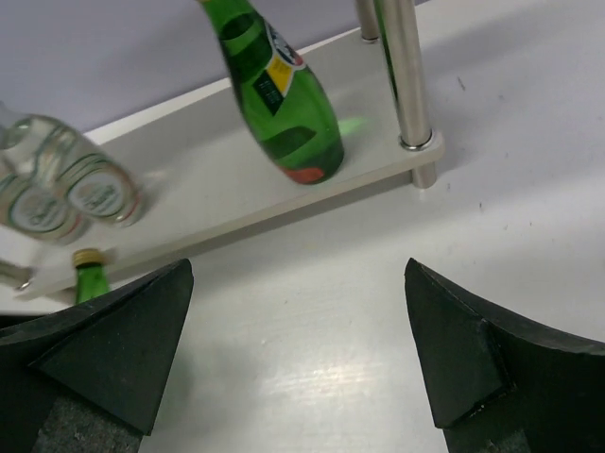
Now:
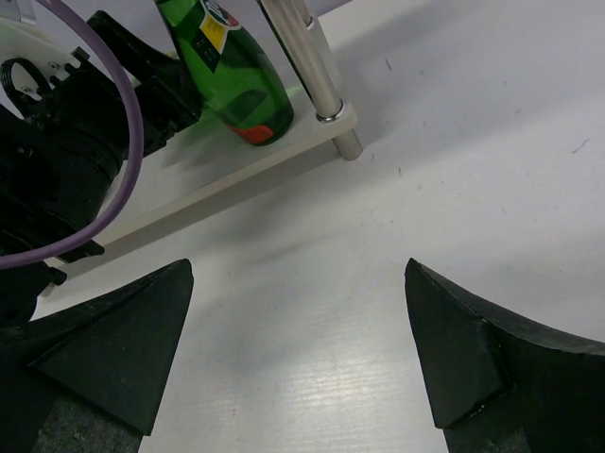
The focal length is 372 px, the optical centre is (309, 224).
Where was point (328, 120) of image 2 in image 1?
[412, 149]
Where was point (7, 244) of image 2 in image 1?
moved
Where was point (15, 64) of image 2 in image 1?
moved
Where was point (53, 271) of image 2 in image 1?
moved
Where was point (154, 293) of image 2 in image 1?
on the gripper
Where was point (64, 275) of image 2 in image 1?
moved
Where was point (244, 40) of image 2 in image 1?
moved
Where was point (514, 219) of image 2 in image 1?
out of view
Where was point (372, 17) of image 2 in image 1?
[440, 28]
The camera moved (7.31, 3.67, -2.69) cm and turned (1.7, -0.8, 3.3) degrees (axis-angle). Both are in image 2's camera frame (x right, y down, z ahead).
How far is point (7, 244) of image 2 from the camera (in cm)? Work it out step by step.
Same point in image 1: it moved, so can't triangulate
Depth ≈ 22.2 cm
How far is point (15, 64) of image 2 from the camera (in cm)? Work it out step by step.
Same point in image 1: it moved, so can't triangulate
Depth ≈ 26.0 cm
